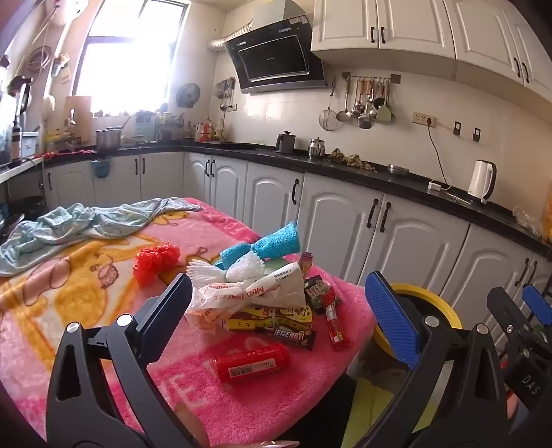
Q1. Can you estimate how far pixel [169, 96] is from pixel [344, 263], in m? No need to be exact. Just the number.
A1. 2.32

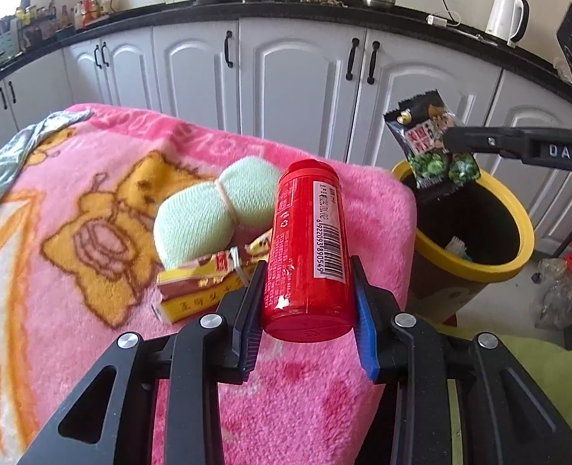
Q2. Can you estimate how far pixel [341, 394] is from pixel [247, 159], in m? No need to be exact. Just the number.
A2. 0.22

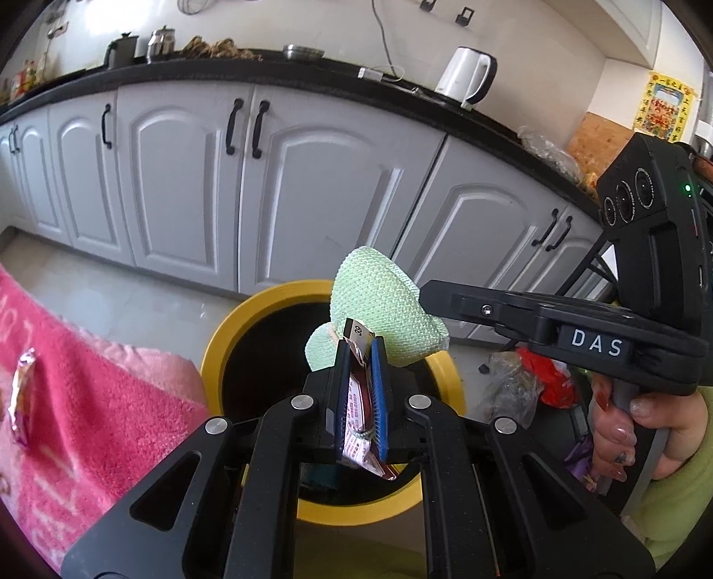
Q3. Can you estimate how far pixel [456, 337] is from pixel [286, 296], in m? No need to be exact. Just the number.
A3. 0.82

